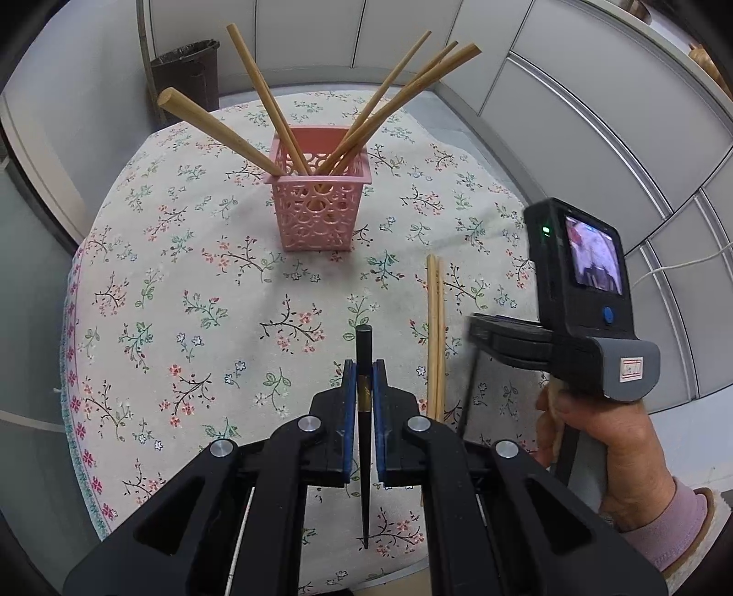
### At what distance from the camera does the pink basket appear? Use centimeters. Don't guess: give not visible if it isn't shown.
About 21.1 cm.

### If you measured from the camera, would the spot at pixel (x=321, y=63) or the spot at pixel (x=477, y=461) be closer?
The spot at pixel (x=477, y=461).

